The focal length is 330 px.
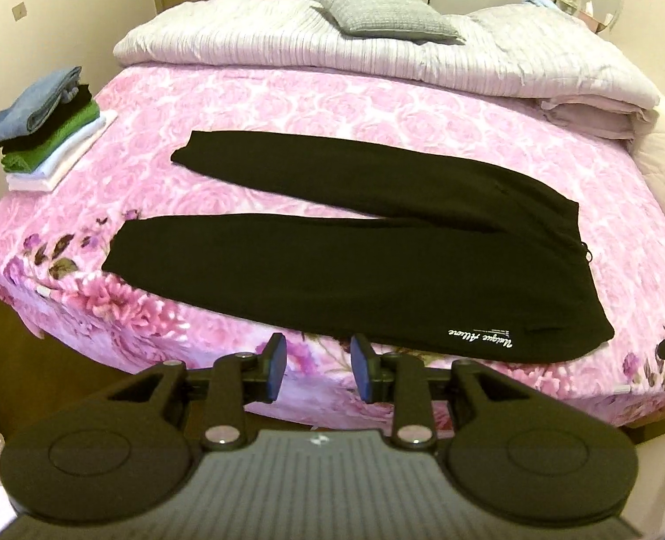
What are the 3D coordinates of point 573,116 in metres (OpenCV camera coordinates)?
(0.789, -0.495, 0.773)

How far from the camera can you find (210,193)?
0.57 meters

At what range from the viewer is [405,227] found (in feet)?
1.74

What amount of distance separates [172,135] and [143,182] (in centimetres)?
16.7

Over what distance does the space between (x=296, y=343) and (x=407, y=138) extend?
0.52 meters

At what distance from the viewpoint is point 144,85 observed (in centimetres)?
79.6

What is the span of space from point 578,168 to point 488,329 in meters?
0.64

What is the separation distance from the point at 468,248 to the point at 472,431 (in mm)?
495

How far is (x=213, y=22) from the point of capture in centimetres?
82.0

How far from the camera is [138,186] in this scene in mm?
571

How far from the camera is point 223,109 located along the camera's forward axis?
722 mm

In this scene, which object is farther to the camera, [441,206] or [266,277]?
[441,206]

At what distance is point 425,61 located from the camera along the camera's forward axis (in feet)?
2.51

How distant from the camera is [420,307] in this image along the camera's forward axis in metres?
0.46

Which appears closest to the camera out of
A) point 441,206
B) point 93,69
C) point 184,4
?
point 441,206

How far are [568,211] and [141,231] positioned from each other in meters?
0.85

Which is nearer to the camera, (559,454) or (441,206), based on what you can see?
(559,454)

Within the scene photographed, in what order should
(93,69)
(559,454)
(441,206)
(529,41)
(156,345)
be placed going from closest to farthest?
(559,454) → (156,345) → (441,206) → (529,41) → (93,69)

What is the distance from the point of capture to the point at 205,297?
45.5 cm

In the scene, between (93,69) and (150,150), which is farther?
(93,69)

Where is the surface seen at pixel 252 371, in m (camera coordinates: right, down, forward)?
(-0.026, 0.033, 0.101)

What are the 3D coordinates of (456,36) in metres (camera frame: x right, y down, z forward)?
(0.405, -0.749, 0.811)

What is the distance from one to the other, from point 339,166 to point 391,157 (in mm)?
114
